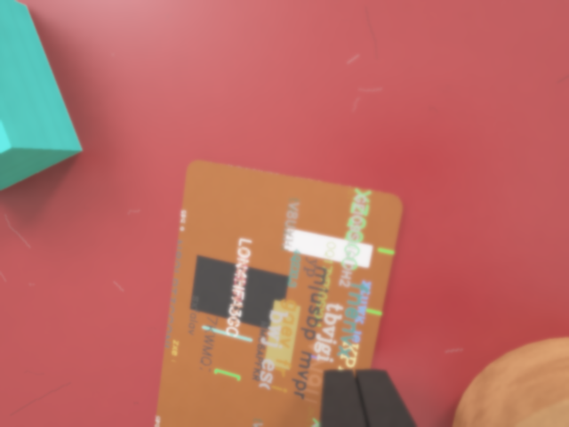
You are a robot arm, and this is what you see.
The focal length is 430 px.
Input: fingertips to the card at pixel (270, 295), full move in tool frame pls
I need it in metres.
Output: 0.019 m left / 0.011 m up / 0.016 m forward
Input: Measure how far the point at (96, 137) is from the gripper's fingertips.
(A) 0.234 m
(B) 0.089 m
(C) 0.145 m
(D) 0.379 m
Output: B
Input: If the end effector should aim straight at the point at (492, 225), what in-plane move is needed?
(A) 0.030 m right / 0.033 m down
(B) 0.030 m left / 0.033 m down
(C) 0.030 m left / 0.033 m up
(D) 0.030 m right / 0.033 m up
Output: D
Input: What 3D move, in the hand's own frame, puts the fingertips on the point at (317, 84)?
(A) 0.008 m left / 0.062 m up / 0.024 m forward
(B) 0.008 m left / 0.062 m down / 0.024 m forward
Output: A
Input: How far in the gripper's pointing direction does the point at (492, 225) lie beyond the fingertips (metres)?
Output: 0.009 m
